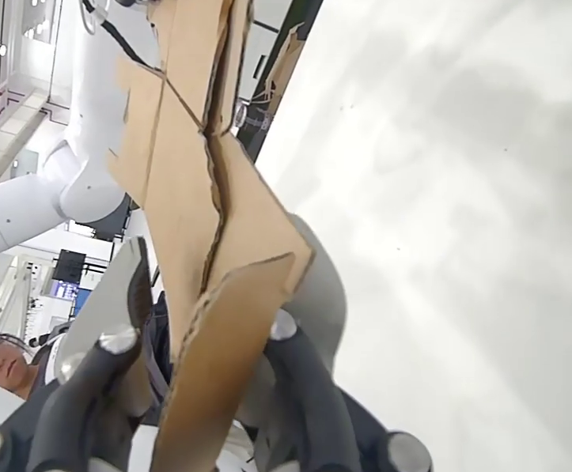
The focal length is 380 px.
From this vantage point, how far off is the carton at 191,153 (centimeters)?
12.7 cm
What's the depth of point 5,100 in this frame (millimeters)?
5741 mm
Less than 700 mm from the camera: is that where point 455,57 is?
yes
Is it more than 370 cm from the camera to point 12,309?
yes
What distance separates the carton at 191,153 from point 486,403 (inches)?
10.2 in
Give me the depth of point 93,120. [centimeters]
39.4 cm
